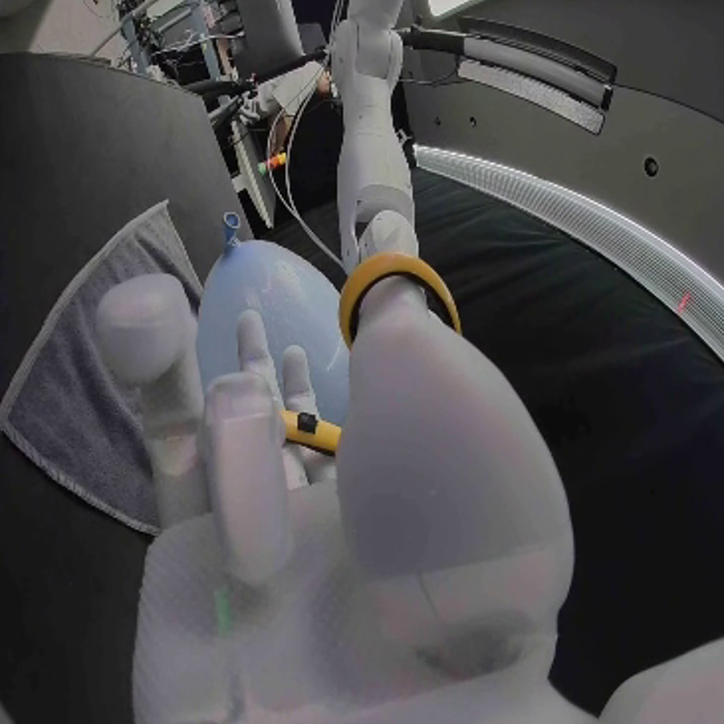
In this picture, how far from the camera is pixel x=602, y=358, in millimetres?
around 809 millimetres
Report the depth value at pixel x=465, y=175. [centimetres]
around 201.2 centimetres
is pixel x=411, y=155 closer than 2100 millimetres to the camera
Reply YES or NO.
NO
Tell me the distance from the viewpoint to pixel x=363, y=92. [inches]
around 13.4 inches
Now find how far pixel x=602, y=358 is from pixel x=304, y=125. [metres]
around 2.829 metres
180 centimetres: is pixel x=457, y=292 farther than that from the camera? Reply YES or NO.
NO
